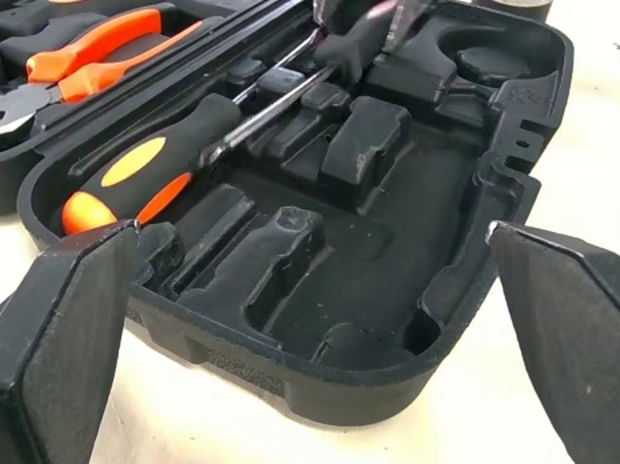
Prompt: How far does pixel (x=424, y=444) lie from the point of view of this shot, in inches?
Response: The depth is 5.7 in.

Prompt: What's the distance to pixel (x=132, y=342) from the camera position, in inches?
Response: It's about 6.4 in away.

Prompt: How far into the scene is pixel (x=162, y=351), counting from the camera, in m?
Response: About 0.162 m.

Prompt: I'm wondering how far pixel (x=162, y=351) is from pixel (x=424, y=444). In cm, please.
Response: Roughly 8.1 cm in a straight line.

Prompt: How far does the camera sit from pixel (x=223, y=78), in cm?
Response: Depth: 23.4 cm.

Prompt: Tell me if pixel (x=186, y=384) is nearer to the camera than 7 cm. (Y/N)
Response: N

